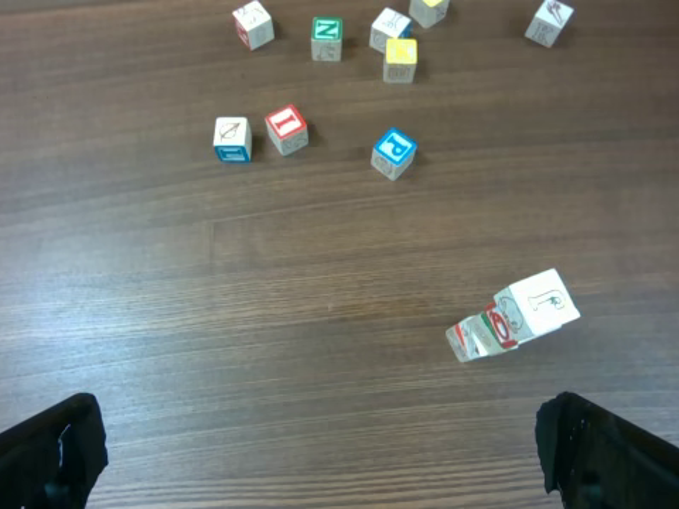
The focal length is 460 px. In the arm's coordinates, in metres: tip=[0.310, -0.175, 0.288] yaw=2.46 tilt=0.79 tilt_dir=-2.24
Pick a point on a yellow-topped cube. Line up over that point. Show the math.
Yellow-topped cube: at (402, 47)
Going straight down, the gripper lands at: (332, 416)
Gap right in the picture ≈ 0.067 m
Gap up in the picture ≈ 0.347 m
Picture right, in the arm's axes = (cos(yaw), sin(yaw)) = (cos(2.46), sin(2.46)) = (-0.777, 0.630)
Picture up, in the arm's axes = (-sin(yaw), cos(yaw)) = (-0.630, -0.777)
Move = gap right × picture right + gap up × picture up = 0.067 × (-0.777, 0.630) + 0.347 × (-0.630, -0.777) = (-0.271, -0.227) m
Goal = tip + move = (0.310, -0.175) + (-0.271, -0.227) = (0.039, -0.402) m
Length of the move = √((-0.271)² + (-0.227)²) = 0.354 m
Already lined up (within 0.02 m)? 0.354 ≥ 0.02, so no
